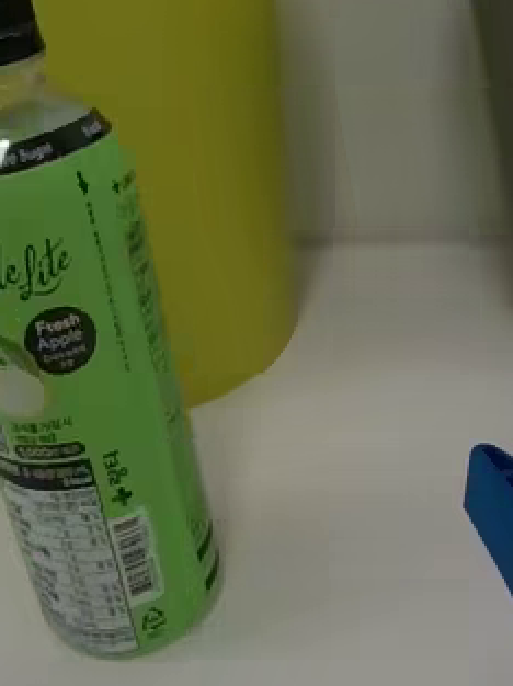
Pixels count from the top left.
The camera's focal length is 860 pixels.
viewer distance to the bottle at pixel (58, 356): 22.3 cm
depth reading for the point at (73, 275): 21.5 cm
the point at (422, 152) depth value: 48.9 cm
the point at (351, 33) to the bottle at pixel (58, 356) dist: 30.9 cm
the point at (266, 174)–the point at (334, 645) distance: 19.7 cm
